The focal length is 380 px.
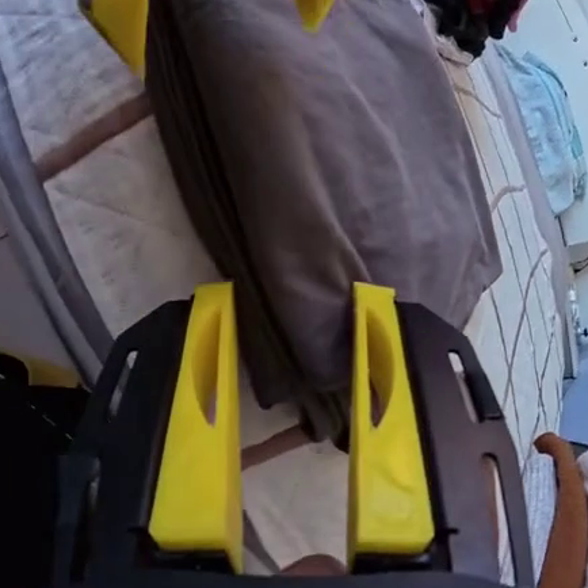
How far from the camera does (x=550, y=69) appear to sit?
1.42m

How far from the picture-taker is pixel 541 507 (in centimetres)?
37.3

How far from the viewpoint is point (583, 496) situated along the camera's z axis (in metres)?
0.35

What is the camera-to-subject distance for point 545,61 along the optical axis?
4.767 feet

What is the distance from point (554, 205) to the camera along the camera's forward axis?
1.40 meters
